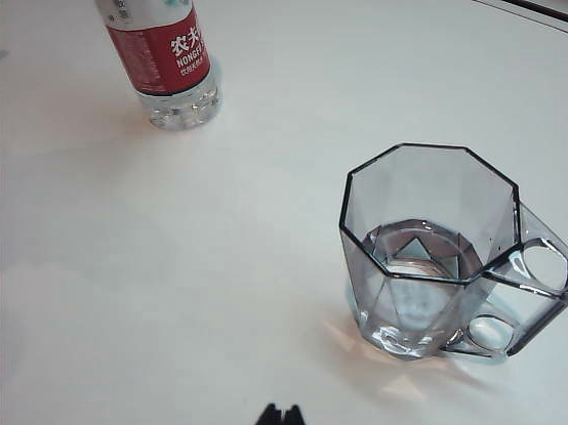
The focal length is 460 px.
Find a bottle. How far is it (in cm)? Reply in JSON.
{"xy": [164, 56], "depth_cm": 33.6}
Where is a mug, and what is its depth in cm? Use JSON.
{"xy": [431, 257], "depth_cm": 29.0}
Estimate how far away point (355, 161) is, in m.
0.363
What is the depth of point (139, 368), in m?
0.273
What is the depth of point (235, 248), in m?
0.319
